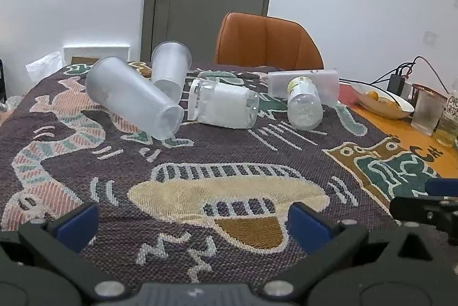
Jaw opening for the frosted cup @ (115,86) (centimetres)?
~6.3 cm
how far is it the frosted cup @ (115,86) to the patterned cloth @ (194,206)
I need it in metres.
~0.213 m
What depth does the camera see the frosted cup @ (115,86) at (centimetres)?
~39.3 cm
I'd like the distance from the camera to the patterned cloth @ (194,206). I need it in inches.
~11.0 in
